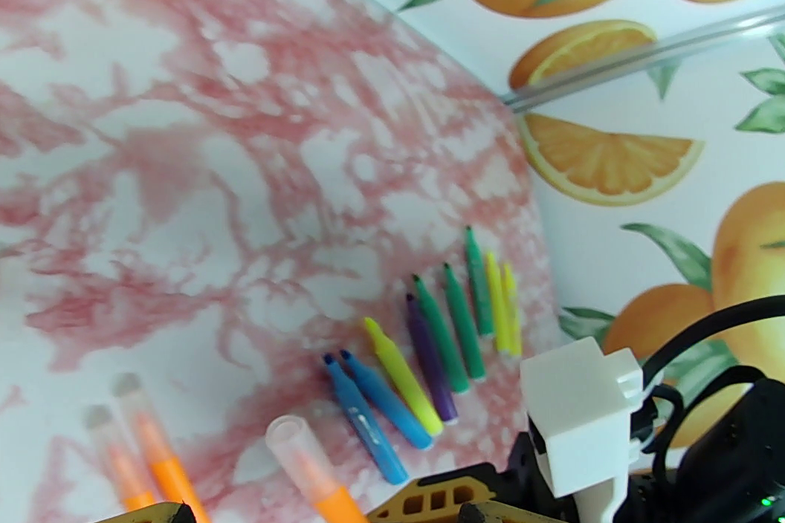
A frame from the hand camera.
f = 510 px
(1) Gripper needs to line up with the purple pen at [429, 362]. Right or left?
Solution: right
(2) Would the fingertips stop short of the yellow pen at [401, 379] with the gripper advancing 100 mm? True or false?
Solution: True.
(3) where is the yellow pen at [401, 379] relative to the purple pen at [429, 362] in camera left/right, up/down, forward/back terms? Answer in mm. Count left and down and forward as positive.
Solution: (30, 6, -38)
